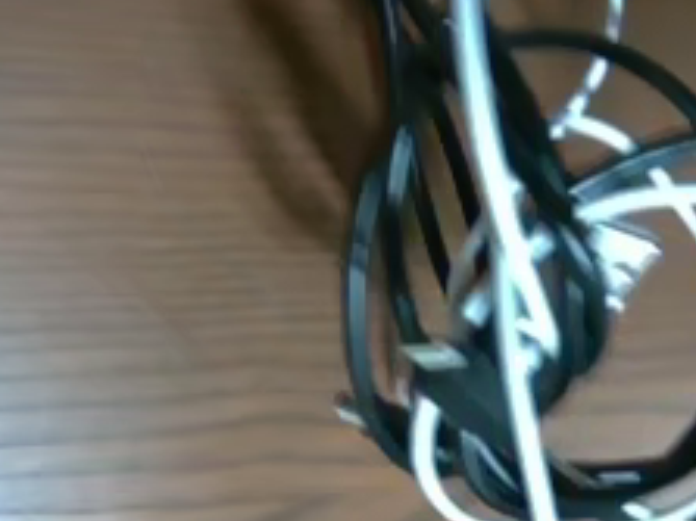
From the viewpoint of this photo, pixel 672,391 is 35 cm away.
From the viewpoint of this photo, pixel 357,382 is 26 cm away.
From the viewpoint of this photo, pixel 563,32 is 28 cm away.
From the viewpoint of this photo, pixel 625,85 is 30 cm away.
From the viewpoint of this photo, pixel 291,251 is 26 cm away.
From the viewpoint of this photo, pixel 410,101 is 24 cm away.
